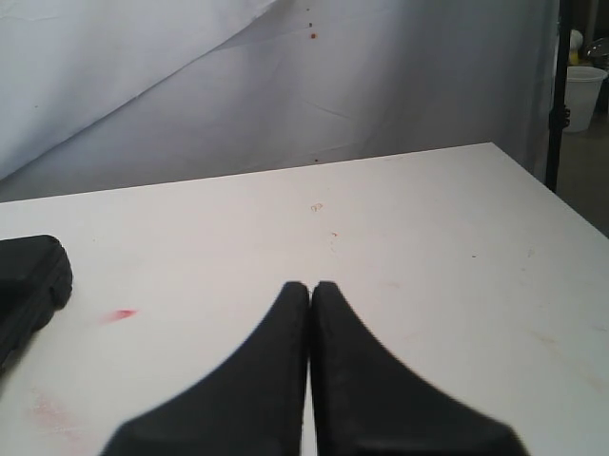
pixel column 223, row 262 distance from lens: 50.1 cm.
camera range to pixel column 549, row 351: 35.5 cm.
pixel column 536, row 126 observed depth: 98.5 cm.
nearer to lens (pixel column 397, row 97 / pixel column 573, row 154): Pixel column 397, row 97.
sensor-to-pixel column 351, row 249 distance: 49.7 cm.
